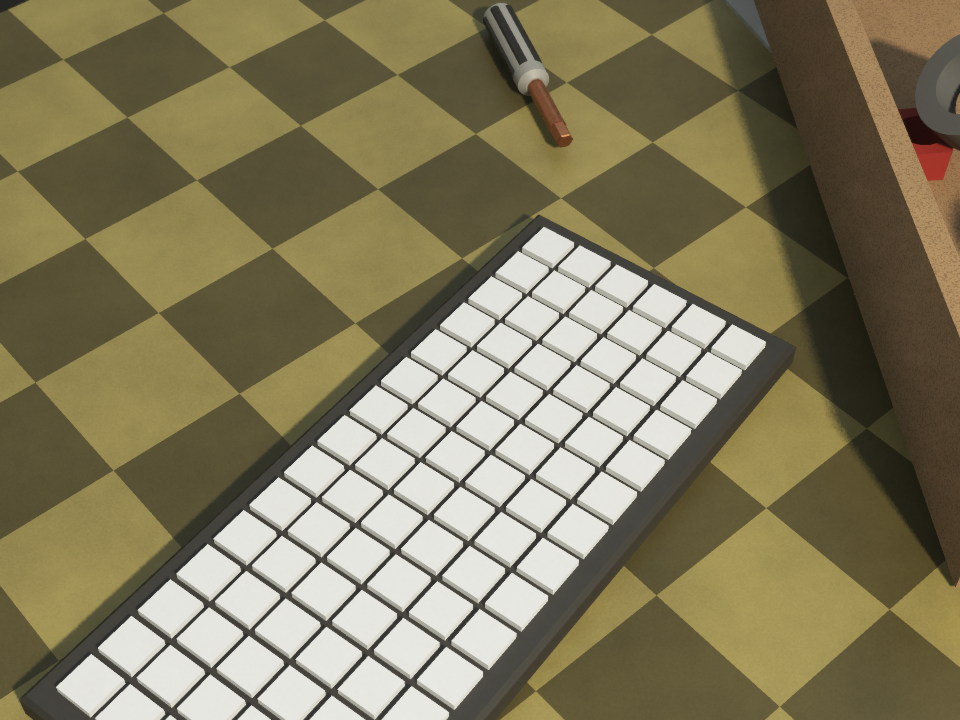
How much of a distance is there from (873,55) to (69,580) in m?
0.39

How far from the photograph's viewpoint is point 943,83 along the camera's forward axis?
682 mm

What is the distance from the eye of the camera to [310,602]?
0.53m

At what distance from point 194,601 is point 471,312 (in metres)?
0.17

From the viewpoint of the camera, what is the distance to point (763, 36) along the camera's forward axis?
773mm

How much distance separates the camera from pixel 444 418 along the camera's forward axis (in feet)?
1.93

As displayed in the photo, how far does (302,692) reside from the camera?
1.669 feet

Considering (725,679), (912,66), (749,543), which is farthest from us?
(912,66)

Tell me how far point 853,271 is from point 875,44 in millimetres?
169

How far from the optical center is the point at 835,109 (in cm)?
66.3

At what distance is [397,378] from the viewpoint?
0.60m

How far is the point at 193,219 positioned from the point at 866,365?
11.94 inches

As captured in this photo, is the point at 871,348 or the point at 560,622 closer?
the point at 560,622

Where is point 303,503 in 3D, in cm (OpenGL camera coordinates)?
(-6.5, -5.3, -56.0)

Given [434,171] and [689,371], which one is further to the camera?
[434,171]

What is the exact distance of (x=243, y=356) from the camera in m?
0.63

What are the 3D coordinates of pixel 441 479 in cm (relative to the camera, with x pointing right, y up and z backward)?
(-1.4, -4.5, -56.8)

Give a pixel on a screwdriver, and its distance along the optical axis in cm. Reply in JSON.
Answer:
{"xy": [525, 66], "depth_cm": 73.4}
